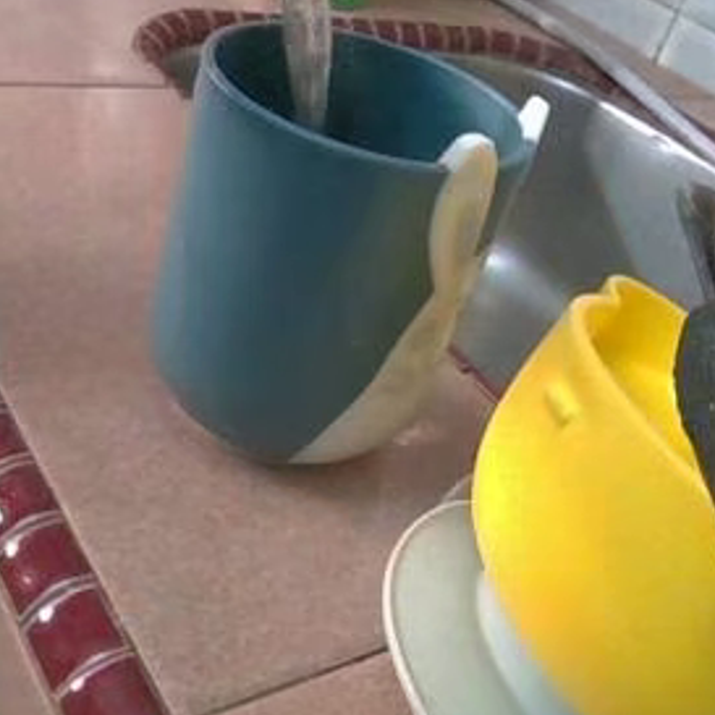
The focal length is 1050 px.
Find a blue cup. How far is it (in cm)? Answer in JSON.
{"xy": [326, 252], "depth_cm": 23.3}
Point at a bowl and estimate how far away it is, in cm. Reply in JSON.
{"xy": [603, 551], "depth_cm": 15.7}
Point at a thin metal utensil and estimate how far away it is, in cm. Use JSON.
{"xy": [307, 27], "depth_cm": 26.7}
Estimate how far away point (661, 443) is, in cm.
15.1
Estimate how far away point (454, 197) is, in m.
0.23
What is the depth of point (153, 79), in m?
0.48
